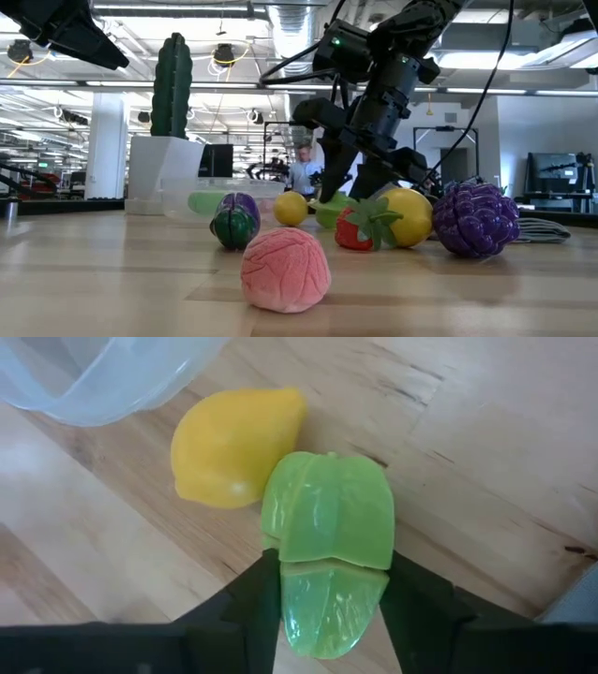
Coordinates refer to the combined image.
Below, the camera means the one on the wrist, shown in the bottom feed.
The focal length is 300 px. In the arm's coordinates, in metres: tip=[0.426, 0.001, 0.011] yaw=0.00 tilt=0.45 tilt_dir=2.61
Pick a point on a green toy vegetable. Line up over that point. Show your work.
Green toy vegetable: pixel (327, 537)
Spot straight below the gripper: (329, 558)
Offset right in the picture ≈ 0.005 m
Offset up in the picture ≈ 0.012 m
Picture right, in the arm's axes = (cos(yaw), sin(yaw)) = (cos(0.00), sin(0.00)) = (1.000, 0.000)
Picture up, in the arm's axes = (-sin(yaw), cos(yaw)) = (0.000, 1.000)
Move = offset right · picture right + offset up · picture up = 0.005 · (1.000, 0.000) + 0.012 · (0.000, 1.000) = (0.005, 0.012) m
Target = tip + move = (0.426, 0.001) + (0.005, 0.012) = (0.431, 0.013) m
Length of the move = √(0.005² + 0.012²) = 0.013 m
Lined up before moving (within 0.02 m)? 0.013 < 0.02, so yes
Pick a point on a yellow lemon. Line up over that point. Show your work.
Yellow lemon: pixel (234, 445)
Spot straight below the gripper: (329, 558)
Offset right in the picture ≈ -0.029 m
Offset up in the picture ≈ 0.040 m
Picture right, in the arm's axes = (cos(yaw), sin(yaw)) = (cos(0.00), sin(0.00)) = (1.000, 0.000)
Picture up, in the arm's axes = (-sin(yaw), cos(yaw)) = (0.000, 1.000)
Move = offset right · picture right + offset up · picture up = -0.029 · (1.000, 0.000) + 0.040 · (0.000, 1.000) = (-0.029, 0.040) m
Target = tip + move = (0.426, 0.001) + (-0.029, 0.040) = (0.397, 0.041) m
Length of the move = √((-0.029)² + 0.040²) = 0.049 m
Lined up before moving (within 0.02 m)? 0.049 ≥ 0.02, so no
